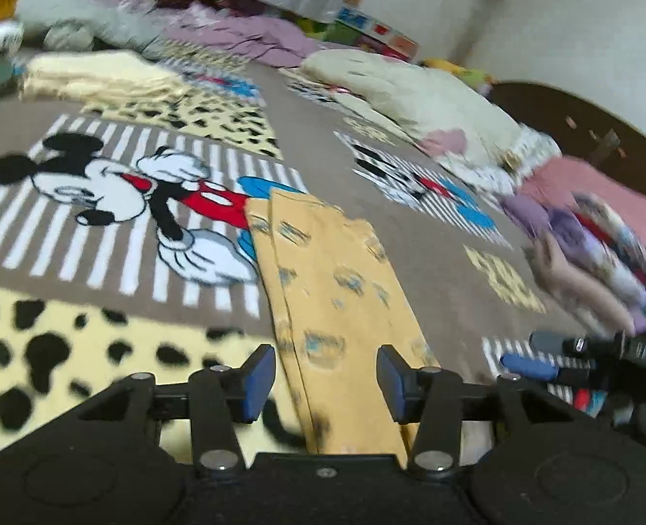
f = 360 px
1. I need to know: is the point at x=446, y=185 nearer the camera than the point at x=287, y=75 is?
Yes.
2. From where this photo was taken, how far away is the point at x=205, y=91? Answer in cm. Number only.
63.8
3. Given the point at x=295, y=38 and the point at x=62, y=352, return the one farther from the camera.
point at x=295, y=38
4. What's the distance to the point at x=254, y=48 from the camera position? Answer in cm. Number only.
122.2
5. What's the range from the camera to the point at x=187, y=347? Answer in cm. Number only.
21.0
